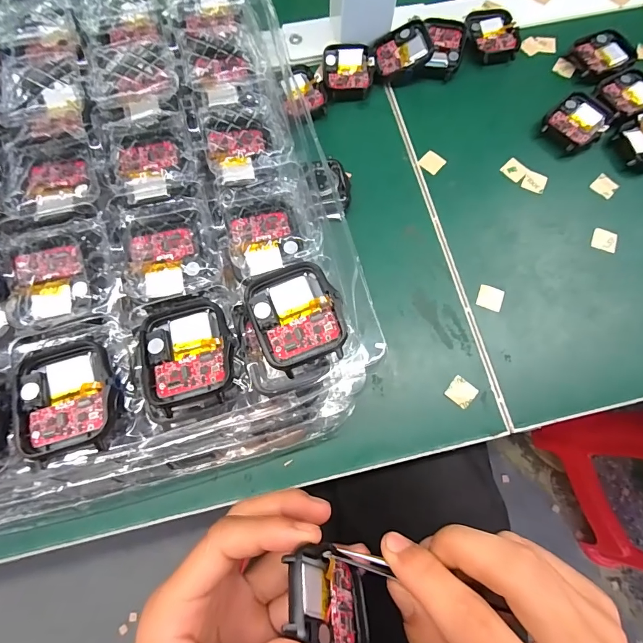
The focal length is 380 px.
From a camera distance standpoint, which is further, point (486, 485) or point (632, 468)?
point (632, 468)

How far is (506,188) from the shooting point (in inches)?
10.59

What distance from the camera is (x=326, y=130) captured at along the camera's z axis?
0.910ft

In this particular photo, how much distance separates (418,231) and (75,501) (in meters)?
0.252

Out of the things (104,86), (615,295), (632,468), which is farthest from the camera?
(632,468)

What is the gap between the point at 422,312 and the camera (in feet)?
0.795

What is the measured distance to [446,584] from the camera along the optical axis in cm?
15.3

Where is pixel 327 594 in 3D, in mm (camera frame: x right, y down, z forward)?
(3, 116, 161)

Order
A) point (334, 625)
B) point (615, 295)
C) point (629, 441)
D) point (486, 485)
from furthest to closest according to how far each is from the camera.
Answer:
point (629, 441) → point (486, 485) → point (615, 295) → point (334, 625)

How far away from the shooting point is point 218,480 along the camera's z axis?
0.216m

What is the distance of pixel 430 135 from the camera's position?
281mm

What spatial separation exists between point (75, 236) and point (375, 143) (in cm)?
20.6

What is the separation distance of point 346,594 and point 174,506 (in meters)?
0.104

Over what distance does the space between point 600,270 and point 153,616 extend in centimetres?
31.6

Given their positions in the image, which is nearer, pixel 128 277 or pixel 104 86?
pixel 128 277

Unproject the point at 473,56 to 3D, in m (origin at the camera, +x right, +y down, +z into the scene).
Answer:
(0.118, -0.206, 0.293)

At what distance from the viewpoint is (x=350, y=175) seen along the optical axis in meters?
0.268

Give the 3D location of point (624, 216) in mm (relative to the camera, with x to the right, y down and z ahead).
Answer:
(210, -73, 262)

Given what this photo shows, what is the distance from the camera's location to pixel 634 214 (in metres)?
0.262

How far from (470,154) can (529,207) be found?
0.188 feet

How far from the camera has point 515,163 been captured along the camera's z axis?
0.892ft

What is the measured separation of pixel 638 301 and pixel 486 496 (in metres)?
0.182
